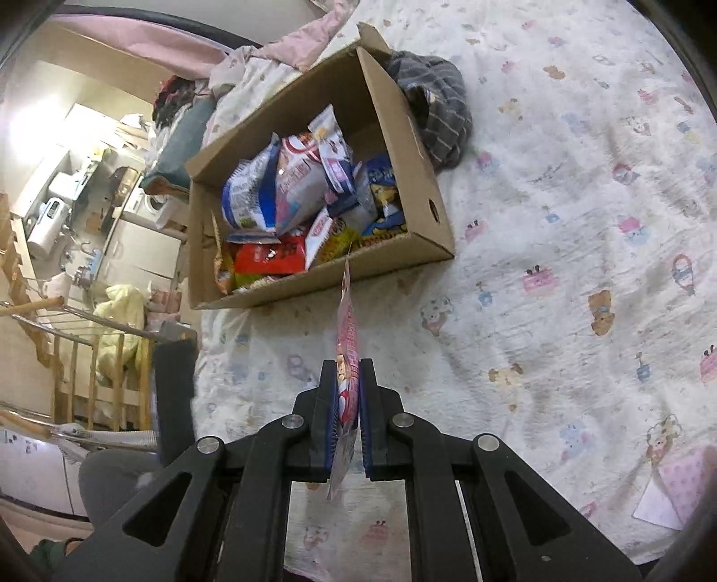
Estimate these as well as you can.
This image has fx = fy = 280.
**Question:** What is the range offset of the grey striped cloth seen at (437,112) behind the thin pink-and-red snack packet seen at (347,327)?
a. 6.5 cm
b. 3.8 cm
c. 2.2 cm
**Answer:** a

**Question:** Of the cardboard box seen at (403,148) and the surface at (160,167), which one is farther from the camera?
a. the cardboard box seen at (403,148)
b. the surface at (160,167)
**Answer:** b

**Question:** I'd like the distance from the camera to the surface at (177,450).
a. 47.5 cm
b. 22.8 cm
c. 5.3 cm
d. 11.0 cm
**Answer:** d

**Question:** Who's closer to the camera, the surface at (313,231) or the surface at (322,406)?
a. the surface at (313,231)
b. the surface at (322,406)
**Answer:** b

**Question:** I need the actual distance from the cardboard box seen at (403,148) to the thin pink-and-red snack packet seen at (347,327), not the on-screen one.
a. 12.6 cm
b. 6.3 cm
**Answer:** a

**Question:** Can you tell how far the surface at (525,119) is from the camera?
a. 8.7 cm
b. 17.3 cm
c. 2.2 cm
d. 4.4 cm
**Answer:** b

